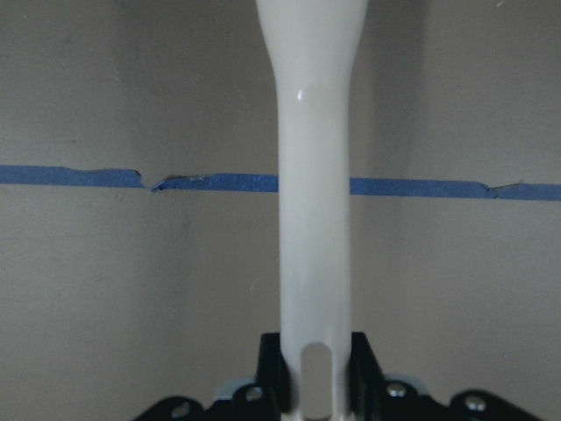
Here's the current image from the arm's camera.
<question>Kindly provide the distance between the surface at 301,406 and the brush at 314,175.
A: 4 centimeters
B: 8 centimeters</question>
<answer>B</answer>
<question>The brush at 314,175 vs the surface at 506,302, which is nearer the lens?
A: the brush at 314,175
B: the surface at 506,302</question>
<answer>A</answer>
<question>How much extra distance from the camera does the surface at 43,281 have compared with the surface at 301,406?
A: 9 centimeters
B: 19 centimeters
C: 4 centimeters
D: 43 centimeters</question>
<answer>A</answer>
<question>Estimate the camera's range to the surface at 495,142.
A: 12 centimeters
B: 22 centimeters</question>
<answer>B</answer>
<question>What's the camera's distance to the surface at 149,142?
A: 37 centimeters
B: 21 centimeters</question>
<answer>B</answer>
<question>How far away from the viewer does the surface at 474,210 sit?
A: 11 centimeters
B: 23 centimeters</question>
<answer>B</answer>
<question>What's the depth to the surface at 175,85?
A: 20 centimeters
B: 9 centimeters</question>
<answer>A</answer>
